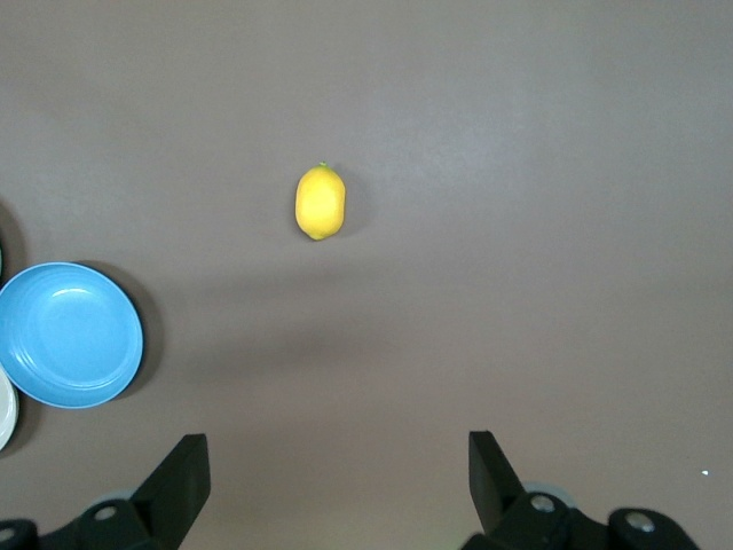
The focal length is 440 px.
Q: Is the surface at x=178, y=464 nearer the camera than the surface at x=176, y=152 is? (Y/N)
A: Y
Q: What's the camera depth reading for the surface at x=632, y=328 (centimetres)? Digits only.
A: 59.1
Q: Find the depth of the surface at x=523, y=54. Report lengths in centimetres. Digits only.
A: 53.9
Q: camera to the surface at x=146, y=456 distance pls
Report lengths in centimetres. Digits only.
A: 62.5
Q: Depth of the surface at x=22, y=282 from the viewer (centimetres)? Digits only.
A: 56.5
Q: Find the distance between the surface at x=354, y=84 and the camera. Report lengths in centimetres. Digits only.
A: 54.6
